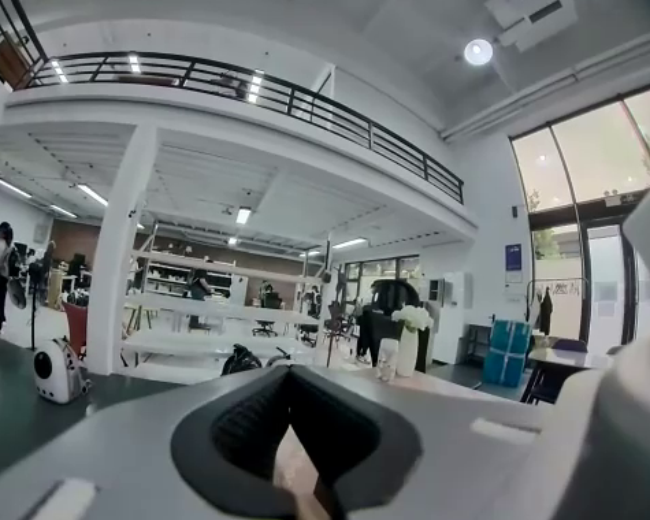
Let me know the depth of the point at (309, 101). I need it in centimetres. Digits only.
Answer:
253.7
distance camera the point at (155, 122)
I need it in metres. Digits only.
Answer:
1.390
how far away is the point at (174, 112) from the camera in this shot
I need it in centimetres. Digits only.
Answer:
148.0
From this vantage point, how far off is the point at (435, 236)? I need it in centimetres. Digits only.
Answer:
465.6
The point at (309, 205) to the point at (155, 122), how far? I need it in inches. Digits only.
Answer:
113.3
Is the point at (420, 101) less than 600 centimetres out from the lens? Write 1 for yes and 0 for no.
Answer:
1
